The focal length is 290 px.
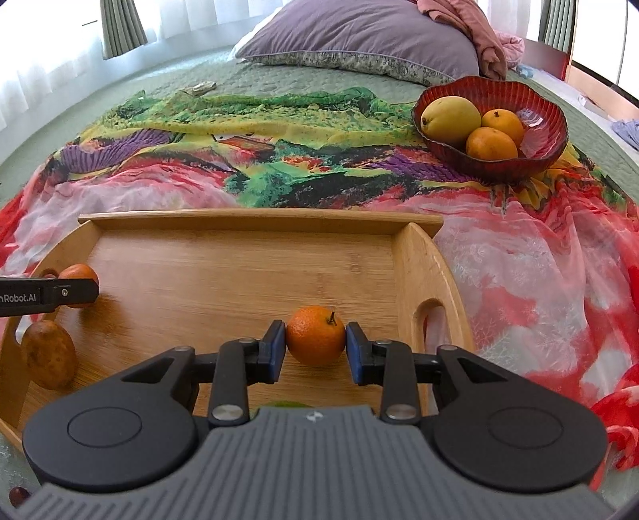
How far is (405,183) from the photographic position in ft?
0.977

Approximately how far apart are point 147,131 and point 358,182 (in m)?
0.379

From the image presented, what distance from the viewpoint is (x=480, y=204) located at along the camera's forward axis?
0.894 ft

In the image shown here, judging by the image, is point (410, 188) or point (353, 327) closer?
point (353, 327)

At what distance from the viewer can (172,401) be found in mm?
57

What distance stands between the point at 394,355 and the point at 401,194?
0.748 ft

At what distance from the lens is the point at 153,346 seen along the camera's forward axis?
0.602 ft

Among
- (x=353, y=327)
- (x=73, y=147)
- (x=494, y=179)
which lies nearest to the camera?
(x=353, y=327)

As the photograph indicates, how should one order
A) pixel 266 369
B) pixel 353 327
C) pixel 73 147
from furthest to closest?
1. pixel 73 147
2. pixel 353 327
3. pixel 266 369

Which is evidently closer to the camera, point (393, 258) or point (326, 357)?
point (326, 357)

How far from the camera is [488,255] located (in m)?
0.225

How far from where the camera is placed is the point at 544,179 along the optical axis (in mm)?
279

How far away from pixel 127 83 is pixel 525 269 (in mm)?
1561

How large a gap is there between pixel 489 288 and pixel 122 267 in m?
0.314

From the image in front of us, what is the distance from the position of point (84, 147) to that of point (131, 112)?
0.267 meters

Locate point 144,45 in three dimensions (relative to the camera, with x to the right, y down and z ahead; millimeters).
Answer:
(-959, -1173, 1151)

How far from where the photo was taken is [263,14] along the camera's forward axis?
3.521 feet

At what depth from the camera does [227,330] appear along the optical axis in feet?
0.629

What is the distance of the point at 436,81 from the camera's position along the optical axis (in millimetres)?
546

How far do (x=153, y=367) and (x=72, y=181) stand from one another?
488 mm

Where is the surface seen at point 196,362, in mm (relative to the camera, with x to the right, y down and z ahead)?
(-38, 34, 85)

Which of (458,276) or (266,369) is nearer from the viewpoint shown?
(266,369)

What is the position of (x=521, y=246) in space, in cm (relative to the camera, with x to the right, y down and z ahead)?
(19.1, -0.7, 22.9)
